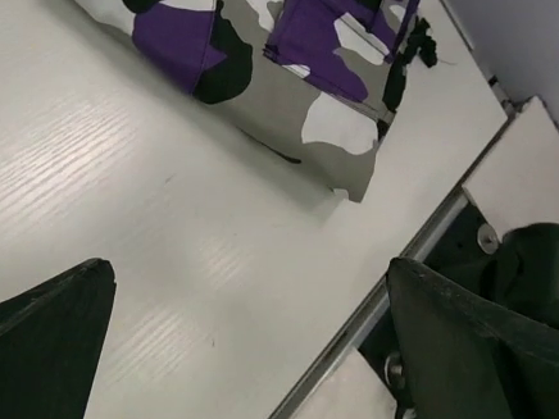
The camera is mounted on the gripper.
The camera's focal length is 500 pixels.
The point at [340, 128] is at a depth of 0.357 meters.
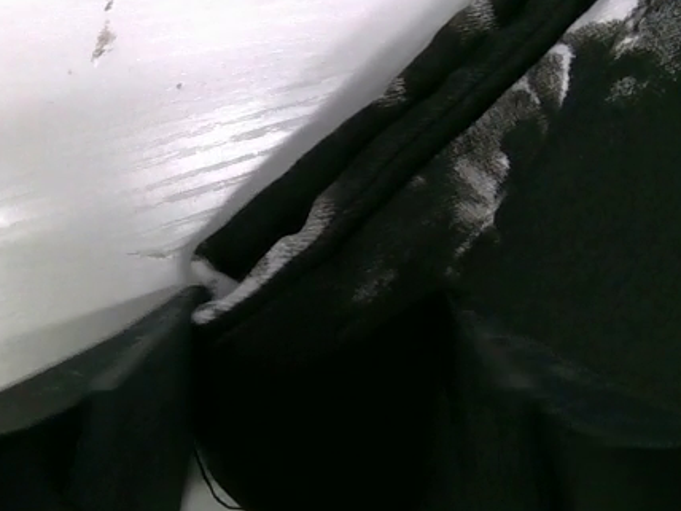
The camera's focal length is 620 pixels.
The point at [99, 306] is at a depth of 0.139 meters.
